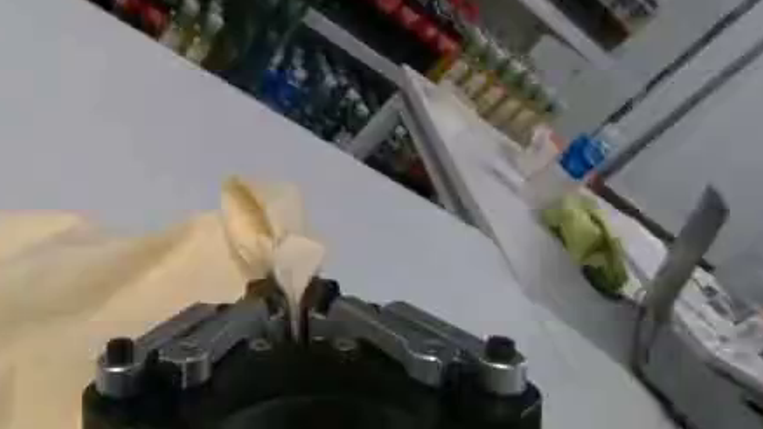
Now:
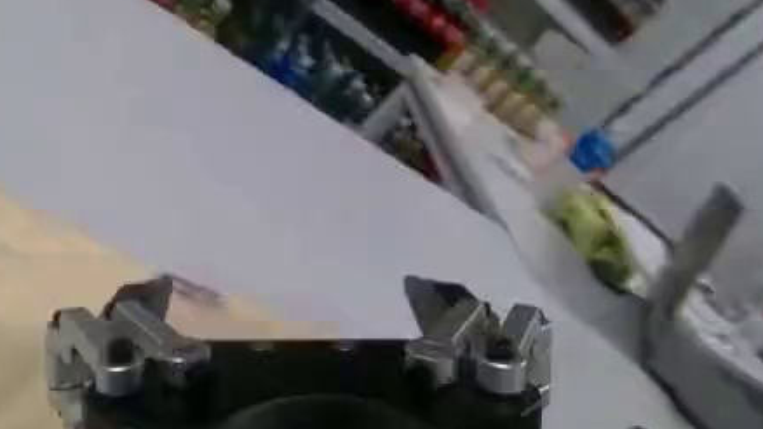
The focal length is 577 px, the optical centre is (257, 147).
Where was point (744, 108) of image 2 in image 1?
[746, 107]
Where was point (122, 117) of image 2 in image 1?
[99, 147]
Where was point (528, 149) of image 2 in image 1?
[523, 155]
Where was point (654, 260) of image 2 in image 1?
[654, 263]
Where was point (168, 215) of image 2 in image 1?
[141, 243]
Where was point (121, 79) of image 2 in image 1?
[98, 109]
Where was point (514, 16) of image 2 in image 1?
[508, 23]
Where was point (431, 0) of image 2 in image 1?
[422, 10]
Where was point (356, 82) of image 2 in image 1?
[351, 93]
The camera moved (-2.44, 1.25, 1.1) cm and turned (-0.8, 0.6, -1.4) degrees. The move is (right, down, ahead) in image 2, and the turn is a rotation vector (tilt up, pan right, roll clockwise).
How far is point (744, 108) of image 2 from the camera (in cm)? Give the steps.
Same point in image 1: (746, 107)
Lens distortion: small
Without the rotation = (746, 107) rotated by (0.8, -0.6, 1.4) degrees = (737, 111)
Disparity in x = 737 - 744 = -7 px, too small to triangulate
Depth ≈ 272.5 cm
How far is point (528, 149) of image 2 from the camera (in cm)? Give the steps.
Same point in image 1: (523, 155)
Lens distortion: small
Without the rotation = (523, 155) rotated by (0.8, -0.6, 1.4) degrees = (515, 153)
Disparity in x = 515 - 528 = -13 px
Pixels from centre = 515 - 257 = 258 px
Depth = (focal length * move right - pixels from centre * move ahead) / disparity = (577 * (-2.44) - 258 * 1.1) / (-13) = (-1407.88 - 283.8) / (-13) = -1691.68 / (-13) = 130.1 cm
